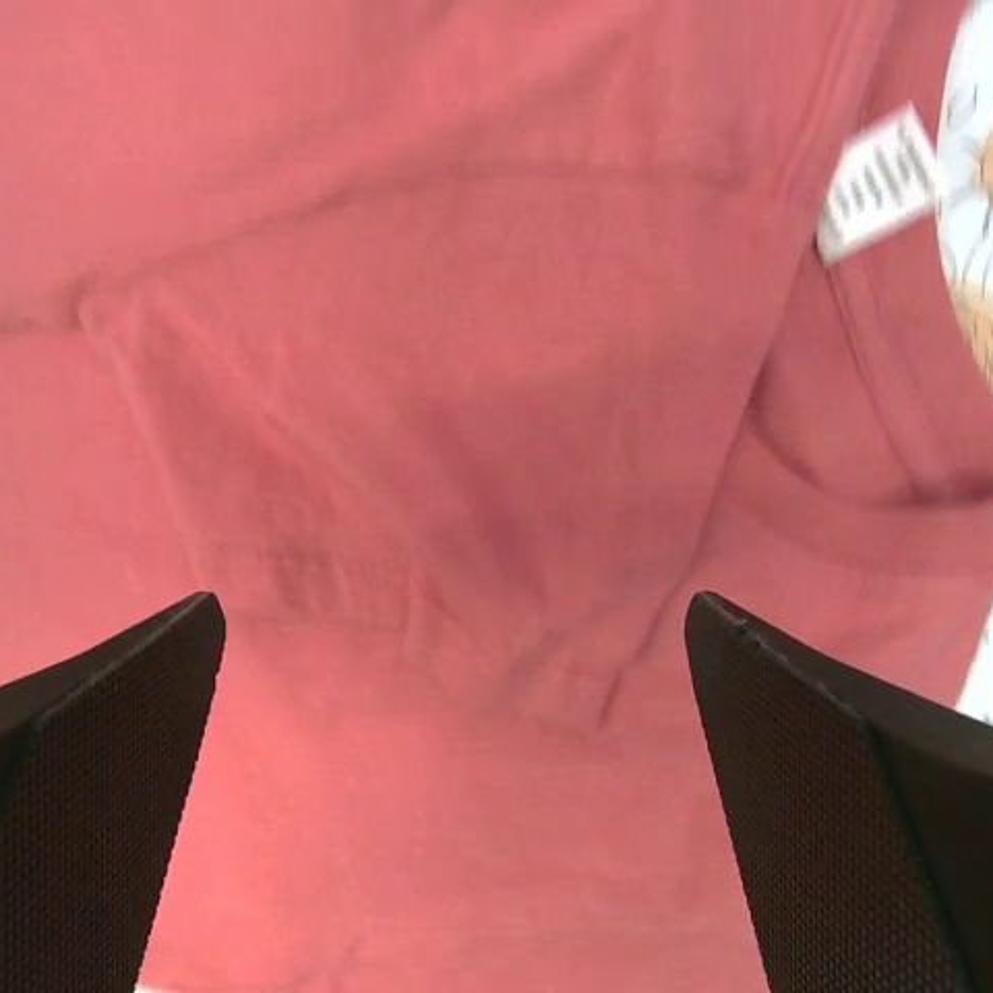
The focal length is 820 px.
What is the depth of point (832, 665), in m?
0.10
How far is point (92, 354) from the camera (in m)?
0.28
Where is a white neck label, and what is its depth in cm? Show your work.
Location: (878, 185)
Edge pixels: (846, 146), (894, 230)
Span in the image = √((894 - 846)² + (230 - 146)²) = 97 px
Real span ≈ 2.7 cm
Depth = focal length × real span / span in the image = 820 × 2.7 / 97 = 22.8 cm
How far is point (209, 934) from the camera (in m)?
0.31
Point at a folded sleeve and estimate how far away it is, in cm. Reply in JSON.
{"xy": [420, 476], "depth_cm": 26.5}
